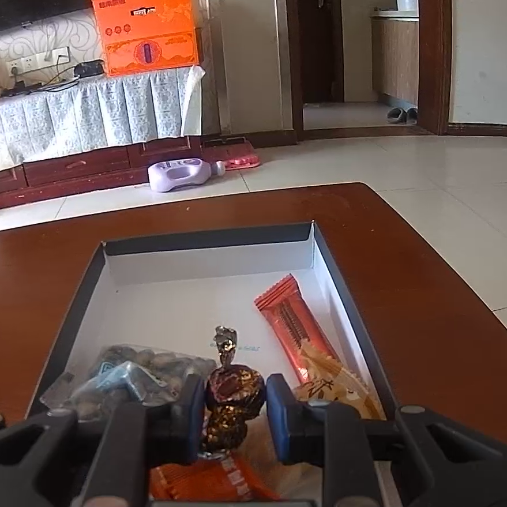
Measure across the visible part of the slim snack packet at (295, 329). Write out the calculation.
True span ≈ 2.5 cm
Edges: (278, 339), (314, 318)
Span in the image = sqrt((314 - 278)^2 + (339 - 318)^2) = 42 px
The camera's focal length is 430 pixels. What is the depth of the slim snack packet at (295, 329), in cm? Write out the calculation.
Depth = focal length * true span / span in the image = 430 * 2.5 / 42 = 25.6 cm
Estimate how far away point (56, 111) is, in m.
1.625
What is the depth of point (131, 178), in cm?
186.5
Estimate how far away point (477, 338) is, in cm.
25.7
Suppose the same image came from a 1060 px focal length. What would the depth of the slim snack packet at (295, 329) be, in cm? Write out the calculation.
Depth = focal length * true span / span in the image = 1060 * 2.5 / 42 = 63.1 cm
